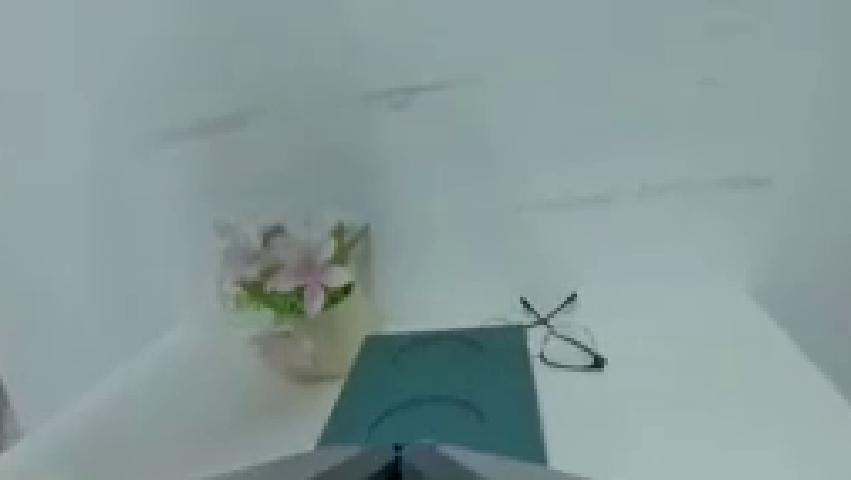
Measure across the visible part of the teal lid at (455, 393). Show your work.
Real span: about 15.4 cm
Edges: (339, 393), (535, 393)
Span in pixels = 535 - 339 = 196 px
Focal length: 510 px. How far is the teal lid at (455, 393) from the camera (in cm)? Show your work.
Depth = focal length * real span / span in pixels = 510 * 15.4 / 196 = 40.1 cm
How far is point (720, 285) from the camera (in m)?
0.556
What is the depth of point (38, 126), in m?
0.761
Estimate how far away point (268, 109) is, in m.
0.655
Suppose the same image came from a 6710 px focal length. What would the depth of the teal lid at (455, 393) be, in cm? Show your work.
Depth = focal length * real span / span in pixels = 6710 * 15.4 / 196 = 527.2 cm
